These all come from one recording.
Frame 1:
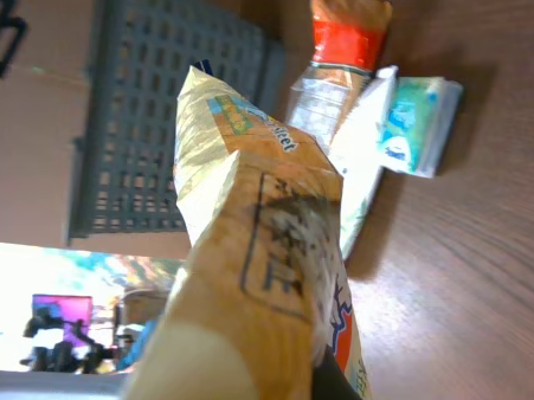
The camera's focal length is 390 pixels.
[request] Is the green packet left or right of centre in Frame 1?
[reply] right
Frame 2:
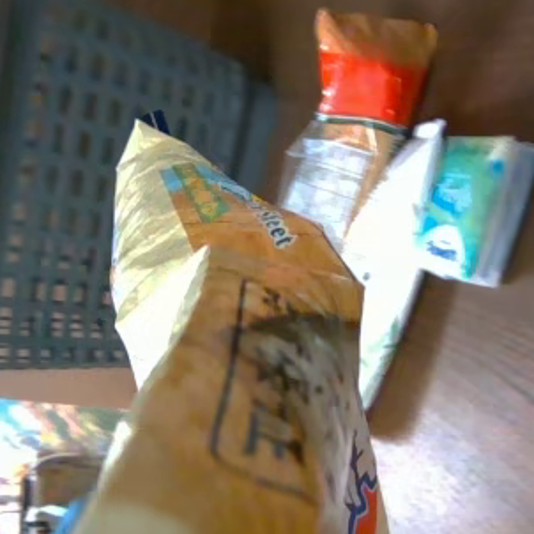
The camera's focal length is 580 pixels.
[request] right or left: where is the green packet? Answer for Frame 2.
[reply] right
